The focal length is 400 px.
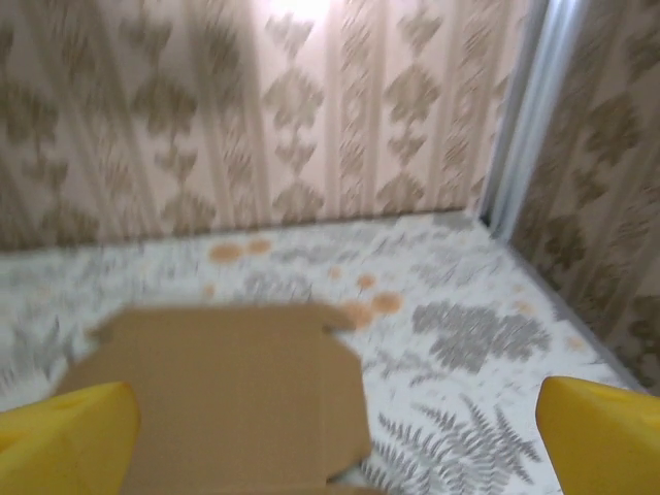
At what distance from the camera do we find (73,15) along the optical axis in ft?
1.227

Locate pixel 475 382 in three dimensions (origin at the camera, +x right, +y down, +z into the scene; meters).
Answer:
(0.123, 0.116, 0.345)

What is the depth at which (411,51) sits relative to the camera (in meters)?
0.451

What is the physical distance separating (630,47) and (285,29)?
0.330m

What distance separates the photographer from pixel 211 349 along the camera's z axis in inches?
13.97

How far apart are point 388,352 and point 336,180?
0.807ft

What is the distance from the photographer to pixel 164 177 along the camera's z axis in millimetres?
480

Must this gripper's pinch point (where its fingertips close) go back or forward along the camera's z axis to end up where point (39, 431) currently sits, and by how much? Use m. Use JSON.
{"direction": "back", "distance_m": 0.025}

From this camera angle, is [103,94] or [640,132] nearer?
[640,132]

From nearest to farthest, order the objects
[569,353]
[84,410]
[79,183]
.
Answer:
1. [84,410]
2. [569,353]
3. [79,183]

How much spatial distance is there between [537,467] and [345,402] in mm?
145

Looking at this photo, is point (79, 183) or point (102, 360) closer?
point (102, 360)

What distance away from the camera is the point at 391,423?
313mm

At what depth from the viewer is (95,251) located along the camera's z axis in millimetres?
488

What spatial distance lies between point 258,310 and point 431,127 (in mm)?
313

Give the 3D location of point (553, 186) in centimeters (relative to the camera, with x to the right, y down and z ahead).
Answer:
(26.9, -7.4, 48.8)

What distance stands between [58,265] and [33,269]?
0.026 metres

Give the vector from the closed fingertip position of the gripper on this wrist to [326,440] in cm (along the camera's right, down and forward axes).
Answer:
(-0.6, 10.4, 19.6)

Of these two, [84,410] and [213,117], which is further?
[213,117]

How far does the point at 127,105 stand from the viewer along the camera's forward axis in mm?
427

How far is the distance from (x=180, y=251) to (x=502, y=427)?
389 mm

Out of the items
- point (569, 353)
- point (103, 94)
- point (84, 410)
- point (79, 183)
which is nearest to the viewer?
point (84, 410)

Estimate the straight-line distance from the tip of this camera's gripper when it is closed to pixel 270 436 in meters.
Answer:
0.225

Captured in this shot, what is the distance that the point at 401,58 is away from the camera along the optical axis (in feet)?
1.489

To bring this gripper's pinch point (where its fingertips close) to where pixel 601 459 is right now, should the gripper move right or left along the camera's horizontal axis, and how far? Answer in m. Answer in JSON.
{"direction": "right", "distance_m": 0.048}

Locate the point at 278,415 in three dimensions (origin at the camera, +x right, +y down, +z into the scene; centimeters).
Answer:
(-4.1, 12.7, 30.3)

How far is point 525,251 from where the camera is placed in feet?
1.828
